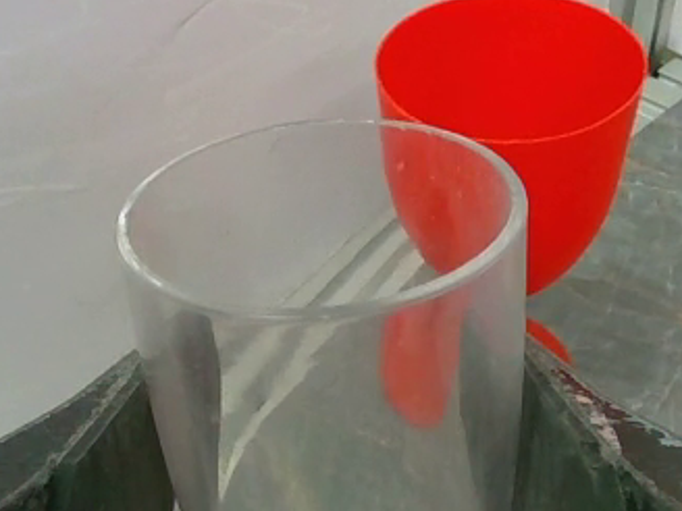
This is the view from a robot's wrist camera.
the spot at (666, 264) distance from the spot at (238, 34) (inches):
9
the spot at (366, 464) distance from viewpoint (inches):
4
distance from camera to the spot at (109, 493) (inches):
4
